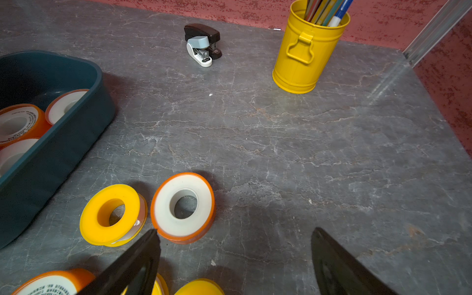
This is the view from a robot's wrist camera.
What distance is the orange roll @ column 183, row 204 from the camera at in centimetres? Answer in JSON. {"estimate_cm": 21.1}
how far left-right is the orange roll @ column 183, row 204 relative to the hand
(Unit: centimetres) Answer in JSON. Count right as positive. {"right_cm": -6.4}
